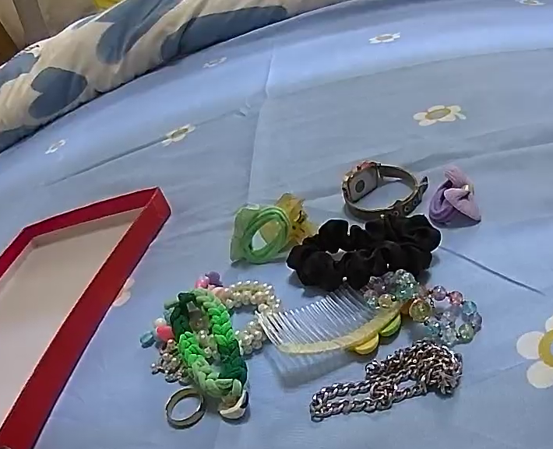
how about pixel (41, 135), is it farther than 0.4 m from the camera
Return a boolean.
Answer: true
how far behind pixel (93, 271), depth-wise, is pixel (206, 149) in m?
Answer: 0.125 m
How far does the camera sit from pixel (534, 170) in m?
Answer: 0.327 m
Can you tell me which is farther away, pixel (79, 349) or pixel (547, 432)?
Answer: pixel (79, 349)
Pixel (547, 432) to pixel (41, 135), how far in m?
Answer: 1.050 m
